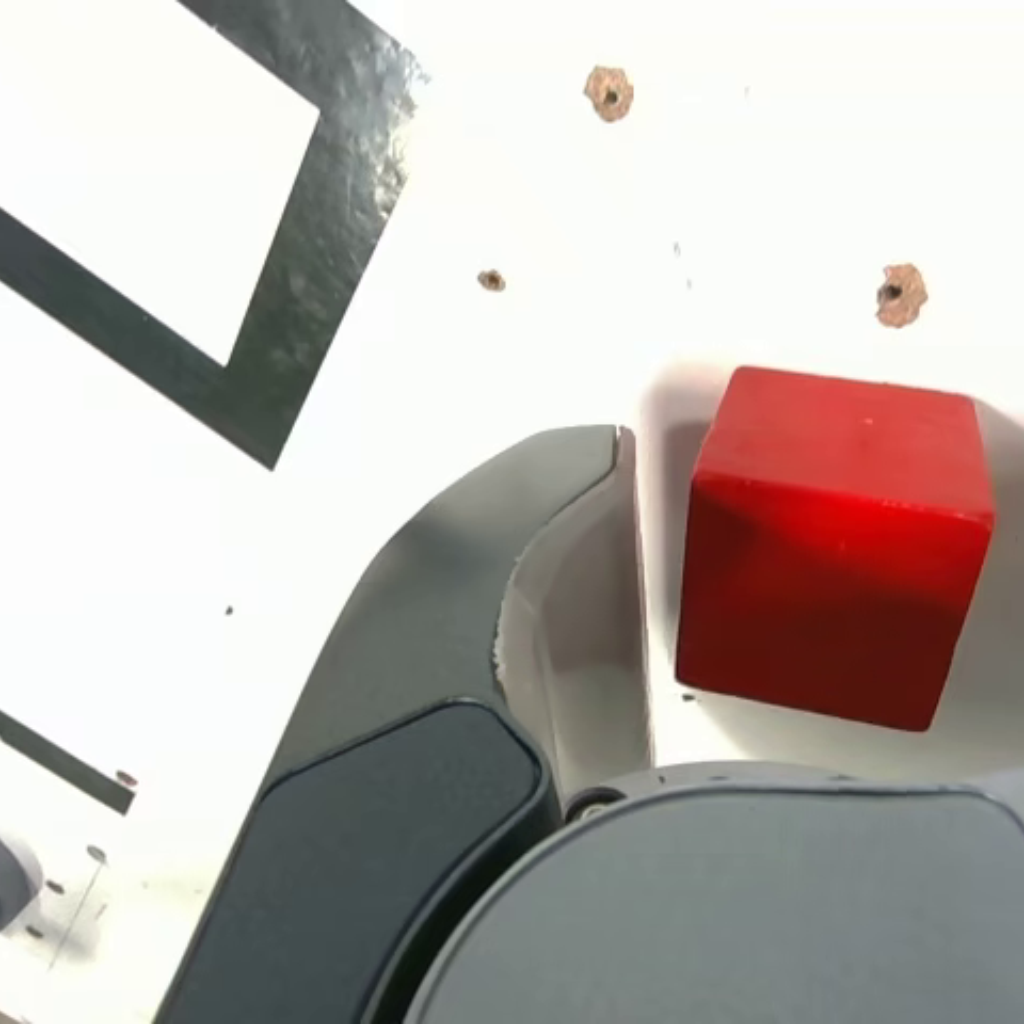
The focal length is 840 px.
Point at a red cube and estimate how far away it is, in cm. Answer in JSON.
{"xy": [839, 528], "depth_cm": 11.0}
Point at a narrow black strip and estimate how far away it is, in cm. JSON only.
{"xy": [16, 730], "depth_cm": 28.3}
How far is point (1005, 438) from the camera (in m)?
0.139
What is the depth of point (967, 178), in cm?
12.0
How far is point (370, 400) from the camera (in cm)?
17.0
